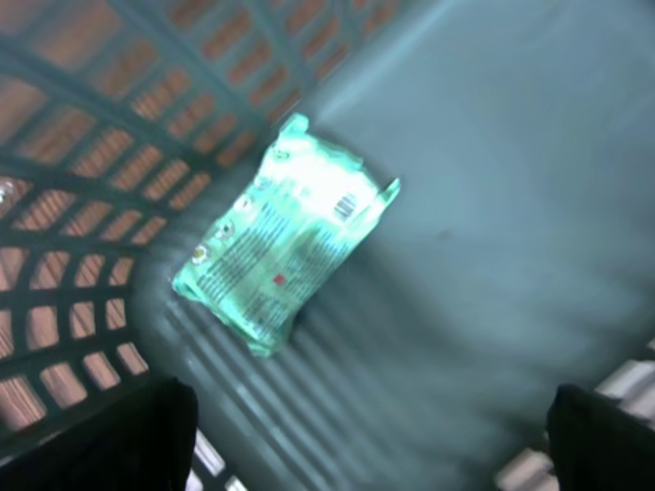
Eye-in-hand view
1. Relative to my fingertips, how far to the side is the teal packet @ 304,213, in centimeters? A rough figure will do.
4 centimeters left.
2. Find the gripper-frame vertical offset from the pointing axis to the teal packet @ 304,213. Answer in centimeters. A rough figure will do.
2 centimeters down.
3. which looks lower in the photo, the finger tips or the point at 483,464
The point at 483,464.
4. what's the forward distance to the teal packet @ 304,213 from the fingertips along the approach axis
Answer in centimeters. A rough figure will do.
16 centimeters.
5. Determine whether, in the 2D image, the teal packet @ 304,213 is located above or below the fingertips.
Above.
